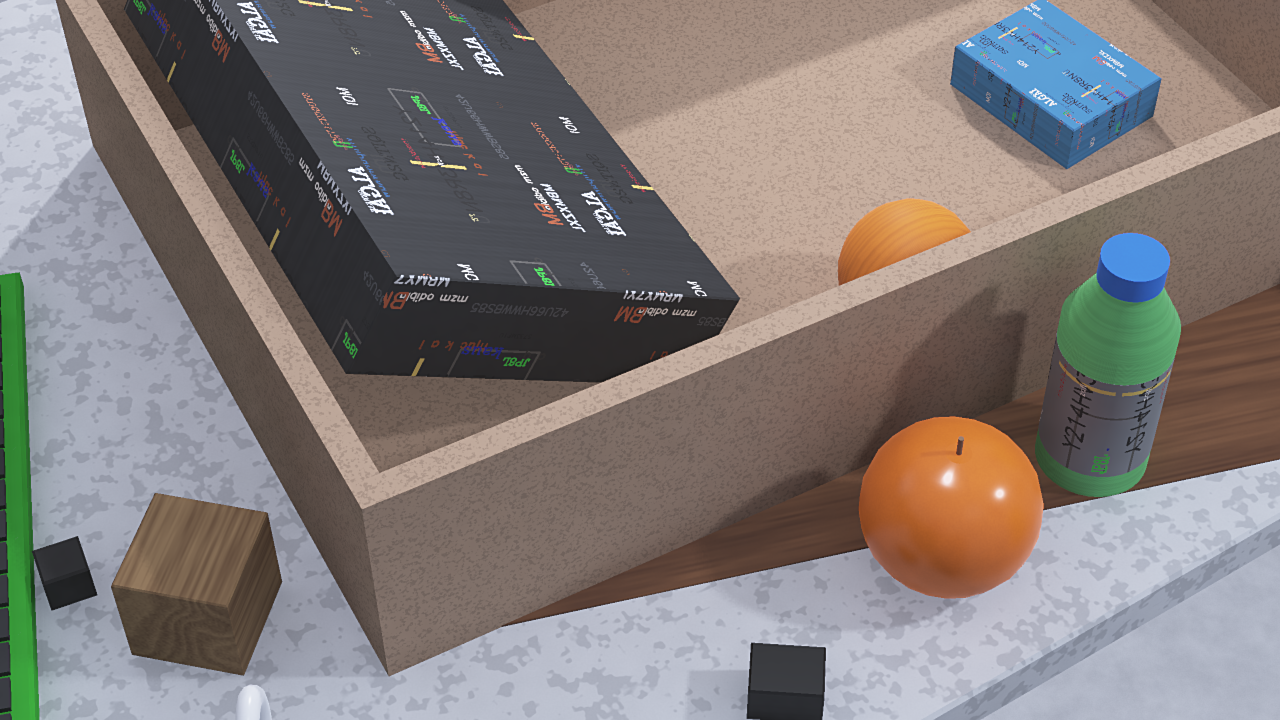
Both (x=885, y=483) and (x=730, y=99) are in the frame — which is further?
(x=730, y=99)

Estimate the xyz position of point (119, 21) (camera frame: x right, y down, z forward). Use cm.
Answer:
(-27.3, -17.7, 115.8)

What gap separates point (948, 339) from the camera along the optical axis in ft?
3.363

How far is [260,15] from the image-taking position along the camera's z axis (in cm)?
107.4

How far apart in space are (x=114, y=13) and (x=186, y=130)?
93 mm

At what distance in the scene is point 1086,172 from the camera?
3.930ft

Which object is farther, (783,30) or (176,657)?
(783,30)

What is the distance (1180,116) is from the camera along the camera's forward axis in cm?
122.8

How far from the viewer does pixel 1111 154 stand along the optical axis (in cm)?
120.7

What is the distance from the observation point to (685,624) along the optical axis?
1003mm

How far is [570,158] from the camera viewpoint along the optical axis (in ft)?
3.627

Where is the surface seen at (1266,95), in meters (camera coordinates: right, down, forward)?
(0.349, -0.147, 1.232)

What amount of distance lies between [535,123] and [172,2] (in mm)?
189

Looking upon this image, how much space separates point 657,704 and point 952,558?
145 millimetres

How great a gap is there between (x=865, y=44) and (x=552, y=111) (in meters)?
0.225

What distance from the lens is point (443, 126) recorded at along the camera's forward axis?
1069mm

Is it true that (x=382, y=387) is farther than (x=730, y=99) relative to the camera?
No
